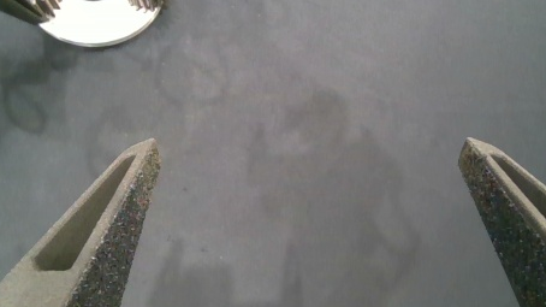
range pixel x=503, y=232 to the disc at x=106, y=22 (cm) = 38.7
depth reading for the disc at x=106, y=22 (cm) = 38.2
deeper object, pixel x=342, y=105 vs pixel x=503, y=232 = pixel x=342, y=105
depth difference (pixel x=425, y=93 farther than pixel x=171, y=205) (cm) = 6.6
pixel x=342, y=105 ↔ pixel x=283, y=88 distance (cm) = 6.3
